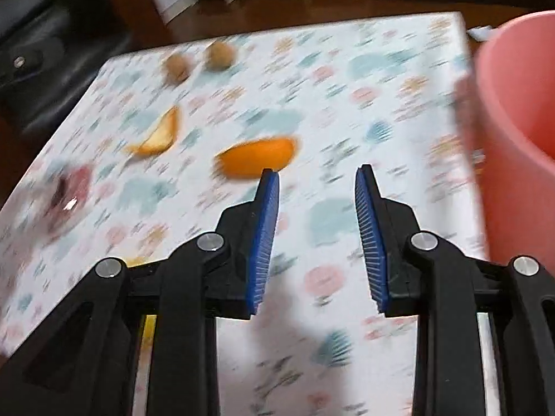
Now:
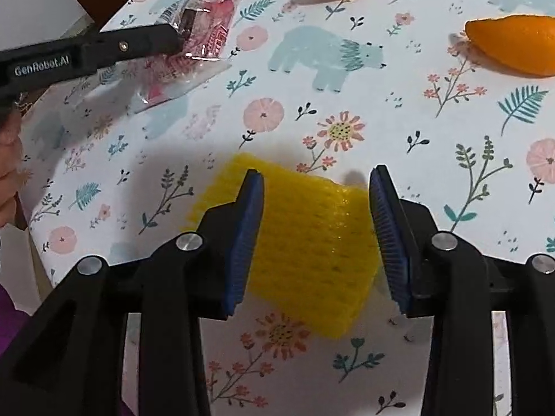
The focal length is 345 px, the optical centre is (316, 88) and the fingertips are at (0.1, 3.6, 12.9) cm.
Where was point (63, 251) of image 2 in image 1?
[16, 340]
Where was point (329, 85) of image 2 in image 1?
[148, 211]
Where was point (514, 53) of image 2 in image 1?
[245, 167]
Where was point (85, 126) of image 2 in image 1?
[15, 261]
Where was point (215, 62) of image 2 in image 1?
[85, 208]
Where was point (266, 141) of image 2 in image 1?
[118, 249]
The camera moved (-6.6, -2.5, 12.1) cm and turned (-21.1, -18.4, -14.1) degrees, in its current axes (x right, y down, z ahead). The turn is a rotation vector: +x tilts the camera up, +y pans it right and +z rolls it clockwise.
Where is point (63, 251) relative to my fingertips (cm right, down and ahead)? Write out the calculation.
In image 1: (16, 340)
Lens distortion: too large to triangulate
Estimated depth ~ 15.4 cm
Right of the camera ~ -15.9 cm
Down from the camera ~ 10.2 cm
From the fingertips = (right, down, depth) - fingertips = (-15.9, 10.2, 15.4) - (0.1, 3.6, 12.9) = (-16.0, 6.6, 2.5) cm
Between the fingers? no
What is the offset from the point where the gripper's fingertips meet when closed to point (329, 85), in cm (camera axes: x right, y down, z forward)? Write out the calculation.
In image 1: (148, 211)
Lens distortion: too large to triangulate
Estimated depth ~ 17.7 cm
Right of the camera = (x - centre x) * depth / focal length = (329 - 316) * 17.7 / 345 = 0.7 cm
Down from the camera = (y - centre y) * depth / focal length = (85 - 88) * 17.7 / 345 = -0.2 cm
From the fingertips = (right, down, depth) - fingertips = (0.7, -0.2, 17.7) - (0.1, 3.6, 12.9) = (0.6, -3.8, 4.8) cm
Between the fingers? no
